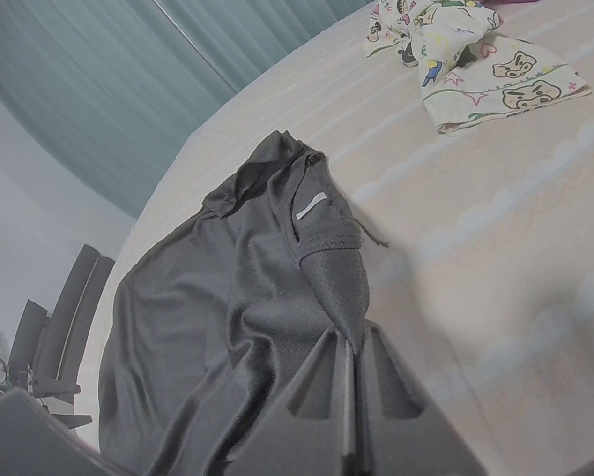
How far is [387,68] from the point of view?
290 mm

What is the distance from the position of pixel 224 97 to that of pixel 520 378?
180.4 centimetres

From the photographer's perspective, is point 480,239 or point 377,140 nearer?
point 480,239

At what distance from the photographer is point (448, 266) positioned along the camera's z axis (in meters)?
0.12

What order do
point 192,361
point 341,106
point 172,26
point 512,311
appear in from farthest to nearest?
point 172,26, point 341,106, point 192,361, point 512,311

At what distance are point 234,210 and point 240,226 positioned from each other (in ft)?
0.18

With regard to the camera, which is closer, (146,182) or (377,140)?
(377,140)

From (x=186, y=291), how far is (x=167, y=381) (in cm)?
9.9

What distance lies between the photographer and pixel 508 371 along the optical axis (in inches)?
3.18

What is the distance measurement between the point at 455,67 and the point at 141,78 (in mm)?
1876

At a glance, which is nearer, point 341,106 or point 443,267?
point 443,267

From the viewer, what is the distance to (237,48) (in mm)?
1215

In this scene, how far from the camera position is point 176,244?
39.3cm

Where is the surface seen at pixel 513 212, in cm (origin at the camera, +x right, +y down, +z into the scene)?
(12.6, -1.1, 10.7)

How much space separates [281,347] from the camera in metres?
0.15

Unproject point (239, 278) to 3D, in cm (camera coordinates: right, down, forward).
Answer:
(-4.7, 3.3, 20.3)

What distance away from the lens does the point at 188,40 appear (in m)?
1.15

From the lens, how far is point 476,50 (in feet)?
0.57

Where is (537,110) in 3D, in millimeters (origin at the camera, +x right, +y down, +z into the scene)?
(183, -93, 112)

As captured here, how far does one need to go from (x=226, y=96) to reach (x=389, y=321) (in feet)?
5.67

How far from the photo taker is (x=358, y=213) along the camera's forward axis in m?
0.19

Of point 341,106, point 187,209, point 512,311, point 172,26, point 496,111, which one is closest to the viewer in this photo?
point 512,311

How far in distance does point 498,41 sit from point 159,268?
556 millimetres
